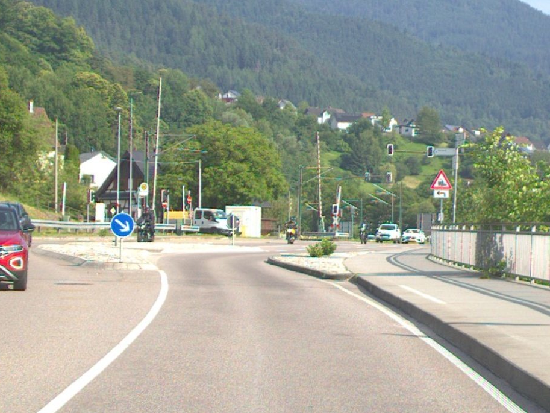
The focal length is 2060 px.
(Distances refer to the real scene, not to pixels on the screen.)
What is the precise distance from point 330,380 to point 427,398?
172 cm

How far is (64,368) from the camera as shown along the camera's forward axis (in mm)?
19013

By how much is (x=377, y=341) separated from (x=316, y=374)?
519 cm

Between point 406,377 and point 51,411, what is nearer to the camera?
point 51,411

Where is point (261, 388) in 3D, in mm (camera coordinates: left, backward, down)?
(119, -17377, 1521)

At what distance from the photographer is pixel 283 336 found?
2440 centimetres

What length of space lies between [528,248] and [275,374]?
1010 inches

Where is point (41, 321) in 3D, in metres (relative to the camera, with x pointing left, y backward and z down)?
(2.98, -26.44, 1.46)

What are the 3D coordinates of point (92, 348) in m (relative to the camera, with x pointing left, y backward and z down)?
(1.92, -21.73, 1.48)

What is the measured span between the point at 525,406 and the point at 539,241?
26.2 m

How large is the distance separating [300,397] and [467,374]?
3037 mm

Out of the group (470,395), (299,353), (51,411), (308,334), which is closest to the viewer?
(51,411)

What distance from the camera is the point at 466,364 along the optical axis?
2009cm

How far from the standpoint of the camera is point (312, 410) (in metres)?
15.4

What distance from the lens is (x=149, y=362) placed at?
20.0m

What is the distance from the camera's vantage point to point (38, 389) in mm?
16916

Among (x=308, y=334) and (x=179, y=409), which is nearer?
(x=179, y=409)

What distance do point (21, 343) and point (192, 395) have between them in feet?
21.1

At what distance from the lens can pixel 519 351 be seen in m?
19.5

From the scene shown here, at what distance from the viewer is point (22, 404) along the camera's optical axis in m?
15.6

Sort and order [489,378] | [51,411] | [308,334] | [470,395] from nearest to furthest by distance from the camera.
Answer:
[51,411], [470,395], [489,378], [308,334]

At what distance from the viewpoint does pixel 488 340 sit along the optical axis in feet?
74.0

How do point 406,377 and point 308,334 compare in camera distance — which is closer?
point 406,377
